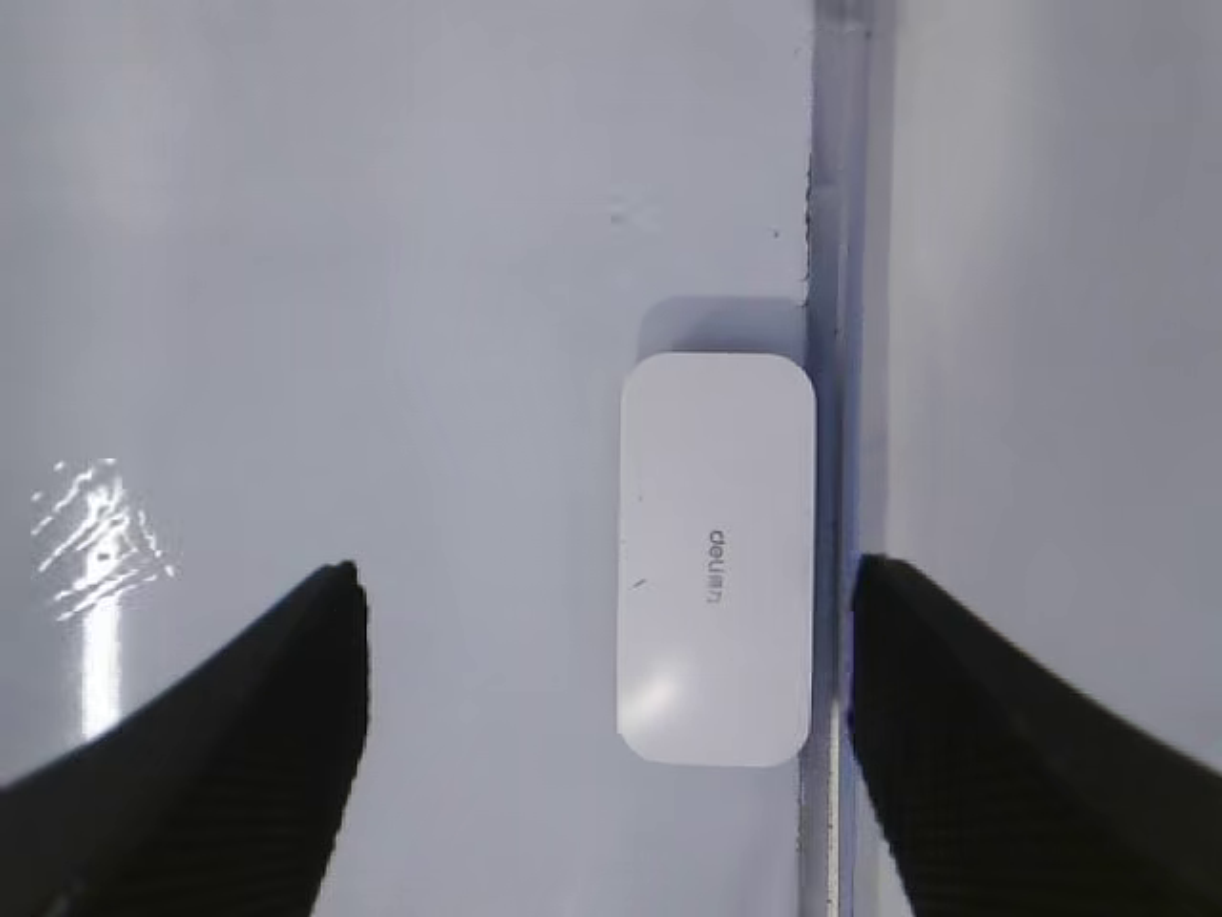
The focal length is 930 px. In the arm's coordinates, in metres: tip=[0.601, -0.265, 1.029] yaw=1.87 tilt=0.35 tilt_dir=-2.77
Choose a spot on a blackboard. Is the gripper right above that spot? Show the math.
Blackboard: pixel (384, 287)
Going straight down, the gripper lands at: (612, 457)
Gap right in the picture ≈ -0.078 m
Gap up in the picture ≈ 0.058 m
Picture right, in the arm's axes = (cos(yaw), sin(yaw)) = (cos(1.87), sin(1.87)) = (-0.295, 0.956)
Picture up, in the arm's axes = (-sin(yaw), cos(yaw)) = (-0.956, -0.295)
Move = gap right * picture right + gap up * picture up = -0.078 * (-0.295, 0.956) + 0.058 * (-0.956, -0.295) = (-0.032, -0.092) m
New position = tip + move = (0.601, -0.265) + (-0.032, -0.092) = (0.569, -0.357) m
Distance to move = sqrt((-0.032)^2 + (-0.092)^2) = 0.097 m
Lined up (within 0.02 m)? 0.097 >= 0.02, so no
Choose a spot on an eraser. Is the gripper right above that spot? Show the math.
Eraser: pixel (716, 558)
Going straight down, the gripper lands at: (612, 457)
Gap right in the picture ≈ 0.034 m
Gap up in the picture ≈ -0.032 m
Picture right, in the arm's axes = (cos(yaw), sin(yaw)) = (cos(1.87), sin(1.87)) = (-0.295, 0.956)
Picture up, in the arm's axes = (-sin(yaw), cos(yaw)) = (-0.956, -0.295)
Move = gap right * picture right + gap up * picture up = 0.034 * (-0.295, 0.956) + (-0.032) * (-0.956, -0.295) = (0.021, 0.042) m
New position = tip + move = (0.601, -0.265) + (0.021, 0.042) = (0.622, -0.223) m
Distance to move = sqrt(0.021^2 + 0.042^2) = 0.047 m
Lined up (within 0.02 m)? 0.047 >= 0.02, so no
